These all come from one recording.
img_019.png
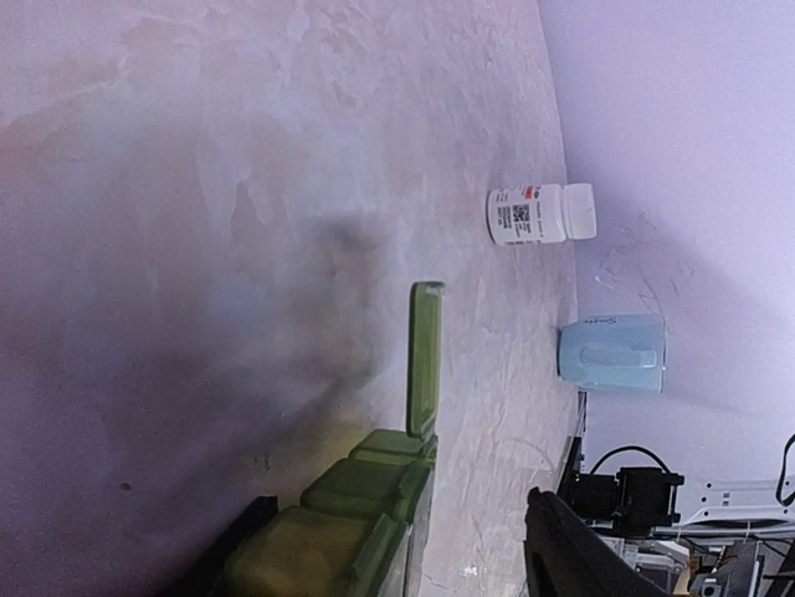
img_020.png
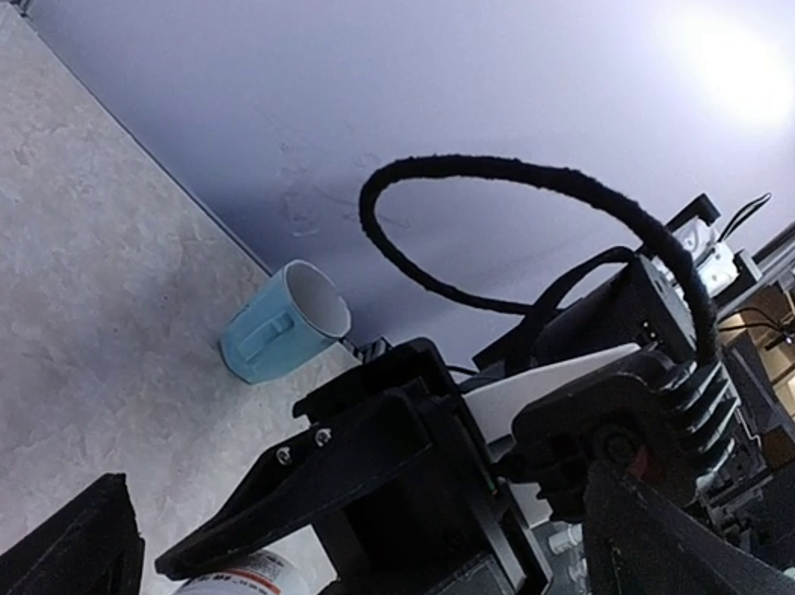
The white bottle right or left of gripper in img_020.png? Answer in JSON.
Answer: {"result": "left"}
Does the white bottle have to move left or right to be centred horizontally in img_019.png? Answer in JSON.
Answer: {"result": "left"}
